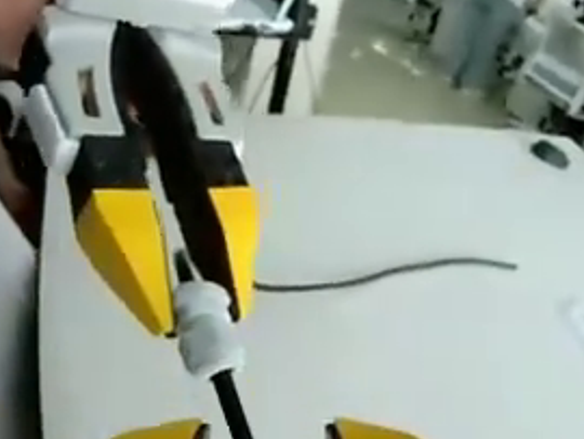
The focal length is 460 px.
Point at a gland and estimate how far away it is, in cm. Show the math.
Pixel: (204, 329)
Edge pixels: (175, 335), (231, 320)
Size in pixels = sqrt((231 - 175)^2 + (335 - 320)^2) = 58 px
Physical size: about 1.6 cm
Depth = focal length * physical size / size in pixels = 460 * 1.6 / 58 = 12.7 cm
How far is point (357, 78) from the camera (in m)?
3.170
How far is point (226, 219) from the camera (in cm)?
14.7
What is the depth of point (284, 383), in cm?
35.1
